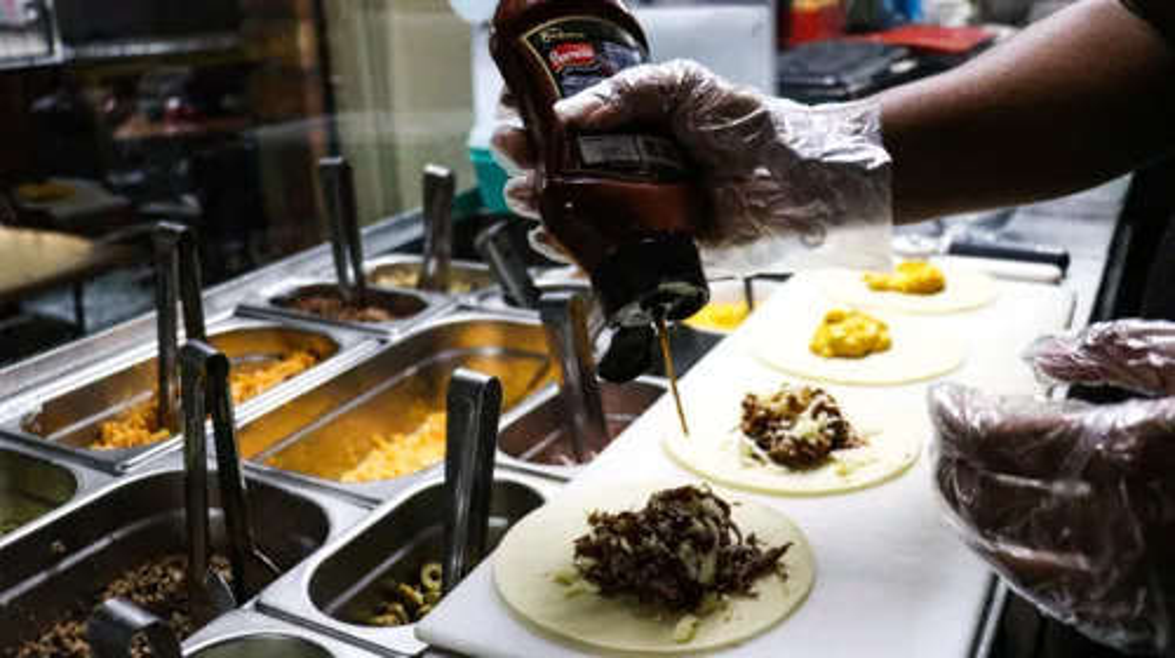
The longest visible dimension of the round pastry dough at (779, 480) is 14 centimetres.
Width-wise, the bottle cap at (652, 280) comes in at 5 centimetres.
